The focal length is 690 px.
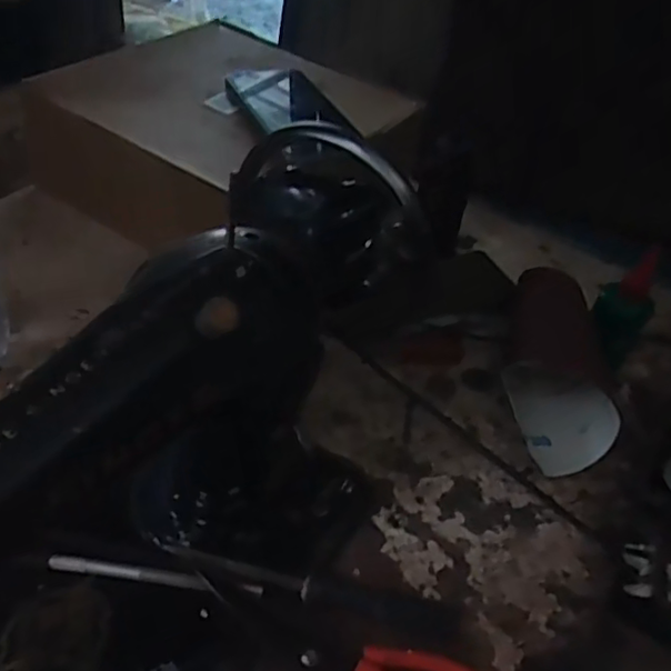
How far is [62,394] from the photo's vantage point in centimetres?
26.2

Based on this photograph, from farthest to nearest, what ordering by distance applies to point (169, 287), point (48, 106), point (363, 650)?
1. point (48, 106)
2. point (363, 650)
3. point (169, 287)

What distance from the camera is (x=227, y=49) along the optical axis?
0.708 meters

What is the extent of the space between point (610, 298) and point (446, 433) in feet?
0.536

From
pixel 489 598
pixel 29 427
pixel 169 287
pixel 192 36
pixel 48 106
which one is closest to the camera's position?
pixel 29 427

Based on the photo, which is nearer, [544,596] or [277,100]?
[544,596]

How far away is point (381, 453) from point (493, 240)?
0.293m

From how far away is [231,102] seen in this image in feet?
2.028

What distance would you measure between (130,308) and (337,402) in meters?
0.237

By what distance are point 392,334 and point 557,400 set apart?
132 millimetres

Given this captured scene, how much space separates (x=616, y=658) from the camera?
0.474 metres

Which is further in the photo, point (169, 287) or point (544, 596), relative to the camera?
point (544, 596)

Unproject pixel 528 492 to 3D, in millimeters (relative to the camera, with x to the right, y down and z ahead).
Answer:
(130, 106, 468)

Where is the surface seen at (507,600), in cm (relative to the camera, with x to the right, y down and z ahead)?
(10.3, 15.8, 41.4)

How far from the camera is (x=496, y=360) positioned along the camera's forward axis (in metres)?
0.537

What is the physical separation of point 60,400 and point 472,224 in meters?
0.512

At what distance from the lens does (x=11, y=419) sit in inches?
9.92

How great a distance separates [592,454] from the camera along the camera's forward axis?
0.500 m

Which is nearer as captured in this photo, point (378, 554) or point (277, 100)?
point (378, 554)

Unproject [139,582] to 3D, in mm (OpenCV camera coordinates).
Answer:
(-109, 138, 385)

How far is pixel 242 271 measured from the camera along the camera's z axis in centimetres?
31.3

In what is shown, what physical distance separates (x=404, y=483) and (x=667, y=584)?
0.233 m

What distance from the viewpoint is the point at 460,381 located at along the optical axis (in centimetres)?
54.1
